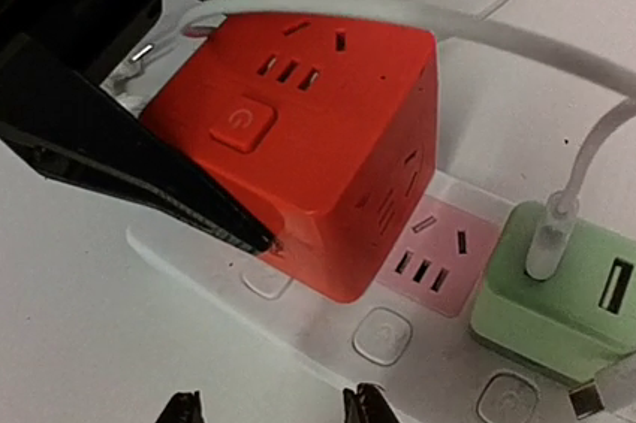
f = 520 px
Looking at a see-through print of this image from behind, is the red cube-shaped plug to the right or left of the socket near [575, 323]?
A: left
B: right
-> B
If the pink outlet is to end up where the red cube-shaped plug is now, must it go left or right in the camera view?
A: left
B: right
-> A
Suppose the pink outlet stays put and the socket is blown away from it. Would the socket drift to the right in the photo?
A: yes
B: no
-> A
